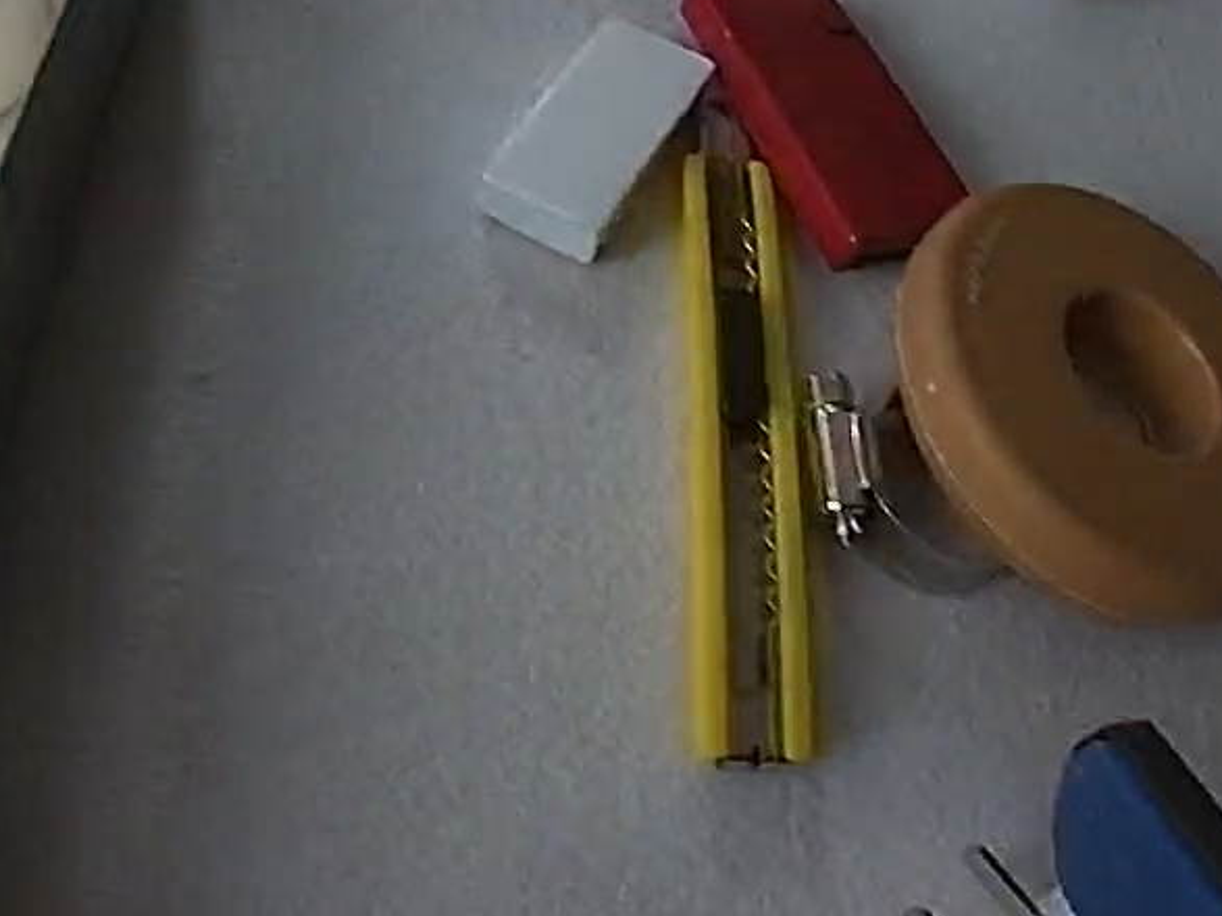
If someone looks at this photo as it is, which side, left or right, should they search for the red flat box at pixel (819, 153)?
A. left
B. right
B.

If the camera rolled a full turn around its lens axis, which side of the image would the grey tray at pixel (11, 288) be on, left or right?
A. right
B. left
B.

